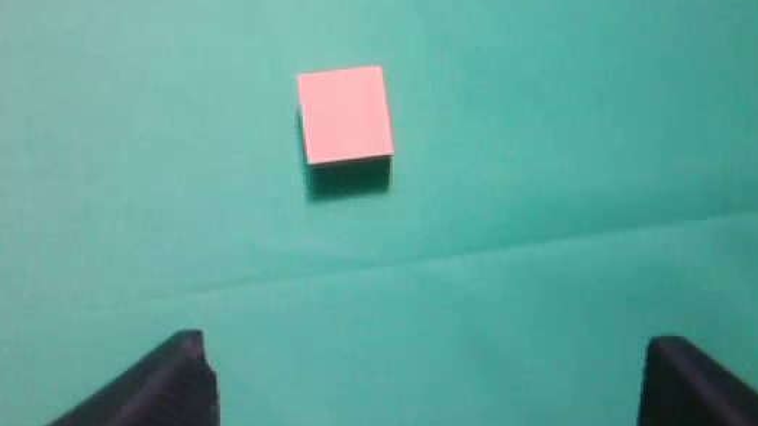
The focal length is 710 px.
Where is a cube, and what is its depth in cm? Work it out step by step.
Location: (344, 102)
Edge pixels: (340, 69), (350, 160)
Apparent size = √((350 − 340)² + (160 − 69)²) = 92 px
Physical size ≈ 3.1 cm
Depth = focal length × physical size / apparent size = 710 × 3.1 / 92 = 23.9 cm
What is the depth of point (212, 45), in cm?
26.4
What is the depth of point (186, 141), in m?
0.26
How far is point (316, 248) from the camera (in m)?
0.26
